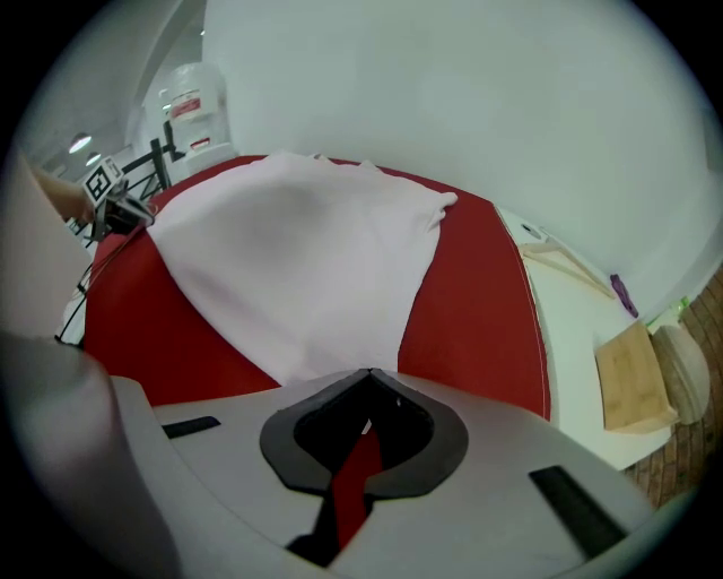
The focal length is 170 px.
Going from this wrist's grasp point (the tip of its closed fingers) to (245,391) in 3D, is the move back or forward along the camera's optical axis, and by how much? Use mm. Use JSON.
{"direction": "back", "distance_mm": 23}

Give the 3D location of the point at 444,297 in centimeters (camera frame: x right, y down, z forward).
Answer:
(7.1, 1.0, 15.1)

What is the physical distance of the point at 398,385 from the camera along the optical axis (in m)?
0.09

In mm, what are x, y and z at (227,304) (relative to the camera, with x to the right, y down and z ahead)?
(-118, 14, 118)

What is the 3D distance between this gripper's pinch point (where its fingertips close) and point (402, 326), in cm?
4.4

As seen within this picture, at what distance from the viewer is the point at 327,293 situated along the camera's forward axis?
0.13 m

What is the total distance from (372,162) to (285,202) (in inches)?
17.11

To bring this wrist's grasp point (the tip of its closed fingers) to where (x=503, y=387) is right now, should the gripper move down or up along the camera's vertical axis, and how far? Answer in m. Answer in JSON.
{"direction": "down", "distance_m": 0.024}

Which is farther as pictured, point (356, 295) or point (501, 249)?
point (501, 249)

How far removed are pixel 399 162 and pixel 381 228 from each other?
44.2 centimetres

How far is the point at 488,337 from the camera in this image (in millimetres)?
128

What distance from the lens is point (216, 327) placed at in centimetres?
10.5

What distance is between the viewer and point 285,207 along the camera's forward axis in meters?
0.21

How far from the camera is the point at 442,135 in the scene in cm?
36.6

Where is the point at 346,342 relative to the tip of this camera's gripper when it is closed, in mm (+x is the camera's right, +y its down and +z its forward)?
(-8, -18, 1)

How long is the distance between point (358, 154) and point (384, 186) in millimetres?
332

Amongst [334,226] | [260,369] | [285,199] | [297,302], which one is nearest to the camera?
[260,369]

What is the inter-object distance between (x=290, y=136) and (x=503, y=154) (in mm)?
753

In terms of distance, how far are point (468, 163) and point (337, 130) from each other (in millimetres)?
443

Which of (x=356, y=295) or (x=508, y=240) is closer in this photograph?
(x=356, y=295)

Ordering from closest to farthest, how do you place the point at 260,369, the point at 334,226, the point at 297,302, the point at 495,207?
the point at 260,369, the point at 297,302, the point at 334,226, the point at 495,207

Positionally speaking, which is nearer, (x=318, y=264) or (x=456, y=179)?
(x=318, y=264)

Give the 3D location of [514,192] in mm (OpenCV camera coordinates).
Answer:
(430, -281, 372)

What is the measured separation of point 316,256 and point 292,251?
28mm

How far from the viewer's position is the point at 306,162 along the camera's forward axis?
1.302 feet

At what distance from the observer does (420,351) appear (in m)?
0.12

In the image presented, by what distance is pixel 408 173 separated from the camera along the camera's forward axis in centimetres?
47.5
